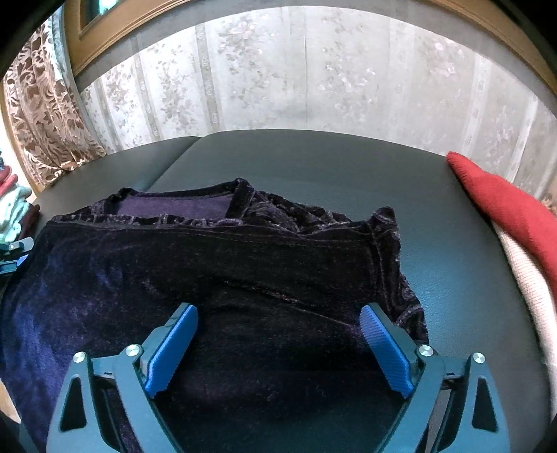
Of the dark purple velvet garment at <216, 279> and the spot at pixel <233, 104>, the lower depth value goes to the dark purple velvet garment at <216, 279>.
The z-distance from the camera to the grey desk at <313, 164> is 26.0 cm.
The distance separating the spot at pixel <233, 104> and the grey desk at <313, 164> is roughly 24.1 cm.
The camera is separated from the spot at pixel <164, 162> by 32.1 cm.
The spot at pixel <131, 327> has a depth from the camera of 11.9 cm.
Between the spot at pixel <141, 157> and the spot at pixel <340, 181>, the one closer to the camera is the spot at pixel <340, 181>.
